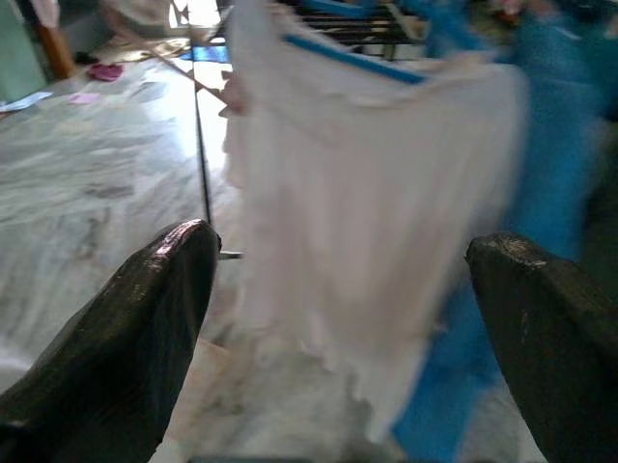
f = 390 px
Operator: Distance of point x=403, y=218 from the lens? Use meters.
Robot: 0.428 m.
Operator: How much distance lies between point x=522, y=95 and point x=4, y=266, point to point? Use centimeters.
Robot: That's roughly 131.0 cm.
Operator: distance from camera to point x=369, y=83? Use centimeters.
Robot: Its depth is about 39.2 cm.
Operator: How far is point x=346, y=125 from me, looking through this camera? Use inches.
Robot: Maybe 17.0 in.
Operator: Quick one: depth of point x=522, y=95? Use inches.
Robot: 11.4 in or so.
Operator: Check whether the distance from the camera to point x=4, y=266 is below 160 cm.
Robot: yes
